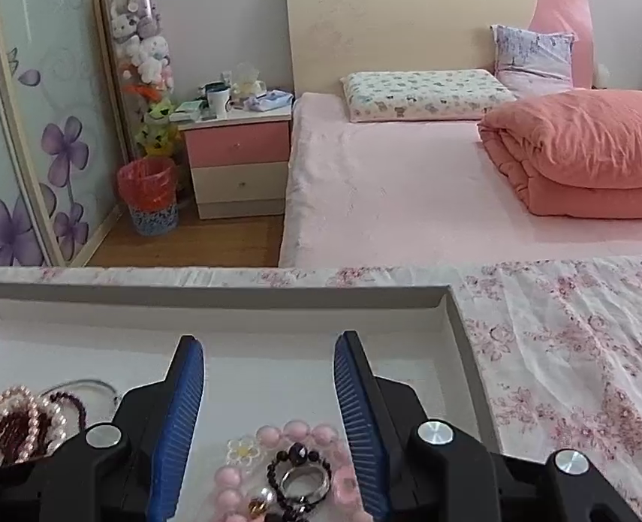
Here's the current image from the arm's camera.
point <451, 402>/the bed at <422, 193> farther from lens:
the bed at <422, 193>
